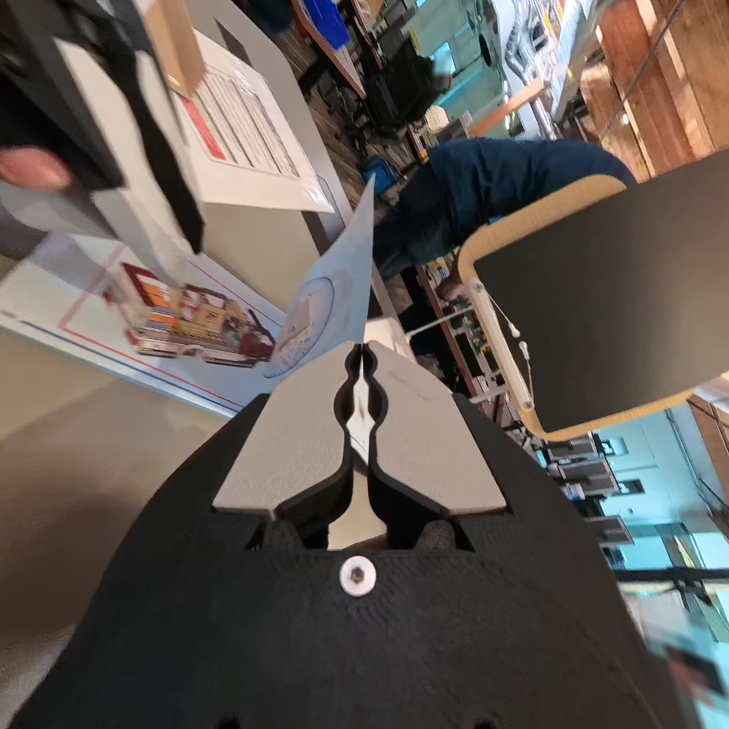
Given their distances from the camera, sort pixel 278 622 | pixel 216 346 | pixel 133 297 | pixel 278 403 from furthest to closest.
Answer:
pixel 216 346 → pixel 133 297 → pixel 278 403 → pixel 278 622

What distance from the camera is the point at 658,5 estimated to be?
9.437ft

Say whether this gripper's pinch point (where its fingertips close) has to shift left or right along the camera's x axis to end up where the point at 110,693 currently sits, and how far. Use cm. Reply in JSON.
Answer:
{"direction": "left", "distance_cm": 3.1}

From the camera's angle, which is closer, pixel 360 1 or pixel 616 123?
pixel 360 1

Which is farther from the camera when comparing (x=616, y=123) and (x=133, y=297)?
(x=616, y=123)

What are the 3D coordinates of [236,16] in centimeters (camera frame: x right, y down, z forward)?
(-19.4, -52.7, 46.4)

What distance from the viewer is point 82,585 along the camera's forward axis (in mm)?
139

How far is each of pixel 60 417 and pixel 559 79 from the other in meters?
6.722

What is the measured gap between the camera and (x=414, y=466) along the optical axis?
7.3 centimetres

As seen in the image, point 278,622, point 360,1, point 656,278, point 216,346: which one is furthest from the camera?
point 360,1

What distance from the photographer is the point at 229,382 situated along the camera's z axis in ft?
0.765

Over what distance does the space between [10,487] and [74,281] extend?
10.9 cm

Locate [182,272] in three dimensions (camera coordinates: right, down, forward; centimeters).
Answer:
(-9.6, -4.9, 16.2)

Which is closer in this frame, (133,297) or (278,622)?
(278,622)

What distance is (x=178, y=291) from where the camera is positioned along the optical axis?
0.737ft

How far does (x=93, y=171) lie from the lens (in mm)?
114

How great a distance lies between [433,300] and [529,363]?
1.198 metres

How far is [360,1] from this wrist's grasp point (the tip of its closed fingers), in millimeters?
5580

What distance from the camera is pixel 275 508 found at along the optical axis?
64 millimetres

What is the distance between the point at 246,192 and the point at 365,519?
1.225 ft

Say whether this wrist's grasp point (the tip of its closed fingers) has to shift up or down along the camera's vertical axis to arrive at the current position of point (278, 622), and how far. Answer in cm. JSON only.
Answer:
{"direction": "down", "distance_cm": 4.6}

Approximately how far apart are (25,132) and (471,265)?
0.461 meters

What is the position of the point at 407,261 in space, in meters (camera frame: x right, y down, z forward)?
(0.162, -0.387, 1.148)

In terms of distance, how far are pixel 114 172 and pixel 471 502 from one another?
162 mm

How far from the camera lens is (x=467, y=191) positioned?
1.003 metres

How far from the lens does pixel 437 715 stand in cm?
3.7

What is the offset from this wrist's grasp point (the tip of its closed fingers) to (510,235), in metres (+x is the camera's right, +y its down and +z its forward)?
(0.214, -0.180, 0.303)
